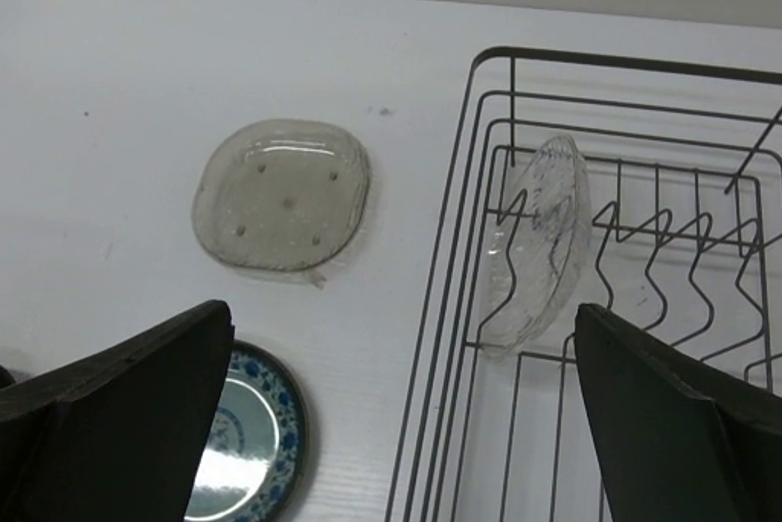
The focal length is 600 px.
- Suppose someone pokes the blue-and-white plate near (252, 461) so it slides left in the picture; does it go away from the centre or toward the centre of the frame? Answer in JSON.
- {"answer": "away from the centre"}
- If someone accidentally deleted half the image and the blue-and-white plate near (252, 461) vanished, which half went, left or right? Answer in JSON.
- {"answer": "left"}
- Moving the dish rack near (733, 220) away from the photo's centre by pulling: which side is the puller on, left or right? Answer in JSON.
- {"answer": "right"}
